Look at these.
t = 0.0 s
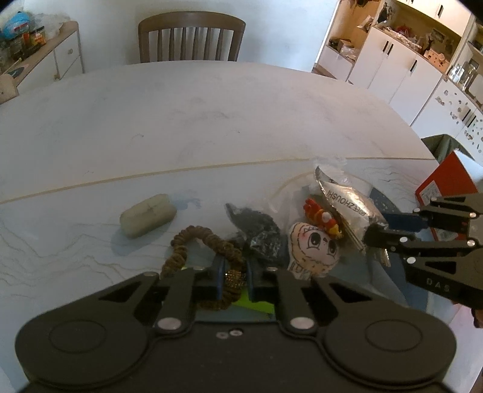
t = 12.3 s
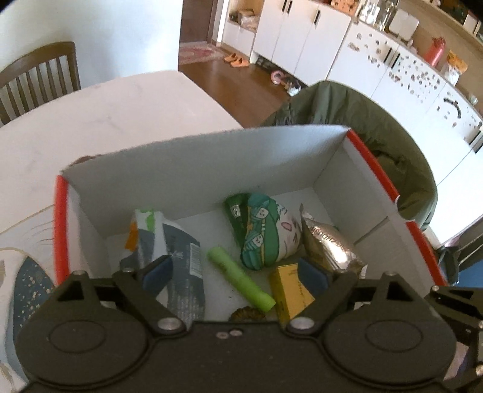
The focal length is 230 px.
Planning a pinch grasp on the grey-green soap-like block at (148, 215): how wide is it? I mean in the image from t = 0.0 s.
2.7 cm
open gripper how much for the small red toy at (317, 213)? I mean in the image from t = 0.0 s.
1.6 cm
